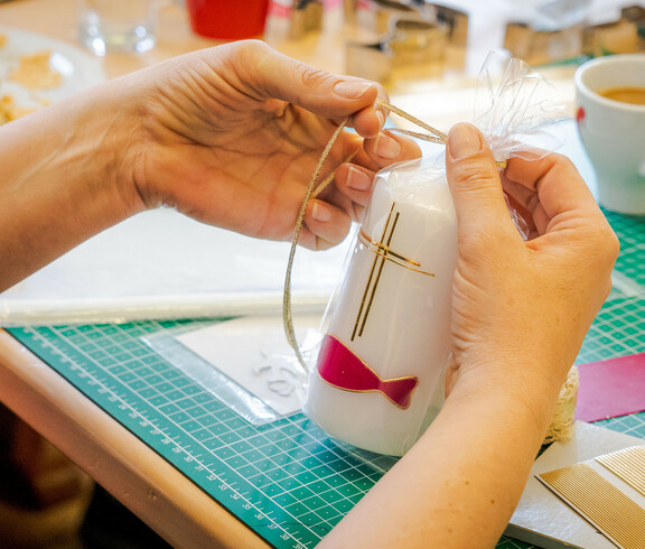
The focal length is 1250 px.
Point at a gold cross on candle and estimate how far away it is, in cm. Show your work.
Position in the image: (379, 266)
Endpoints: (353, 340), (395, 203)
Size in the image = √((395 − 353)² + (340 − 203)²) = 143 px
Physical size ≈ 6.5 cm
Depth = focal length × physical size / size in the image = 1250 × 6.5 / 143 = 56.8 cm
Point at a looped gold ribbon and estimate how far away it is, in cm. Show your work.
Position in the image: (320, 187)
Endpoints: (284, 333), (399, 109)
Size in the image = √((399 − 284)² + (333 − 109)²) = 252 px
Physical size ≈ 12.2 cm
Depth = focal length × physical size / size in the image = 1250 × 12.2 / 252 = 60.5 cm
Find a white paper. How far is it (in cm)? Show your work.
Position in the image: (255, 356)
Endpoints: (178, 335), (304, 379)
Size in the image = √((304 − 178)² + (379 − 335)²) = 133 px
Physical size ≈ 7.1 cm
Depth = focal length × physical size / size in the image = 1250 × 7.1 / 133 = 66.7 cm
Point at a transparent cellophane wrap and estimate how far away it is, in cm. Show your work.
Position in the image: (412, 278)
Endpoints: (342, 439), (516, 59)
Size in the image = √((516 − 342)² + (439 − 59)²) = 418 px
Physical size ≈ 19.3 cm
Depth = focal length × physical size / size in the image = 1250 × 19.3 / 418 = 57.7 cm
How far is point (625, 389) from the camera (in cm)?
65.0
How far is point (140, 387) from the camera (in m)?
0.63
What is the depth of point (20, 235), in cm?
63.2
